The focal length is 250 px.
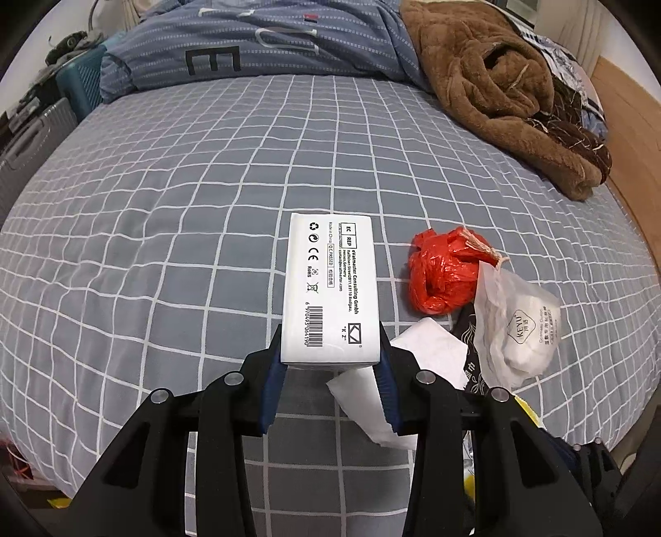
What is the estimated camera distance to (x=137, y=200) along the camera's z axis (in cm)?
23.1

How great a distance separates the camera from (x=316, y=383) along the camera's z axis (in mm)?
163

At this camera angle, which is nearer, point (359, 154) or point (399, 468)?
point (399, 468)

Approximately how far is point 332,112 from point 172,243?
34.0 cm

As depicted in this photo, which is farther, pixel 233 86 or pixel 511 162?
pixel 233 86

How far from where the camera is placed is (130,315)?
16.2 centimetres

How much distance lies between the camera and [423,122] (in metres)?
0.41

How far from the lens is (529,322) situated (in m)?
0.16

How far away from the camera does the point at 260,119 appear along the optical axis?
348mm

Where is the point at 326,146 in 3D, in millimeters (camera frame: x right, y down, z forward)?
(-2, -167, 311)

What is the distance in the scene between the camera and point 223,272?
0.20 metres

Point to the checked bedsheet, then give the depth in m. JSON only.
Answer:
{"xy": [165, 207], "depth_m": 0.228}

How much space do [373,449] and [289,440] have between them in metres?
0.06

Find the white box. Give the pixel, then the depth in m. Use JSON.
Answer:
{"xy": [331, 289], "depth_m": 0.104}

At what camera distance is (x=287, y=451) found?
0.14 meters

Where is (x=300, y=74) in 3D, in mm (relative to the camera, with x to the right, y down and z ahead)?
(-69, -499, 499)

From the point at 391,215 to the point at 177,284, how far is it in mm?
209

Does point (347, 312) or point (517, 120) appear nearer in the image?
point (347, 312)

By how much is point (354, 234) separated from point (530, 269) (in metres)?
0.26
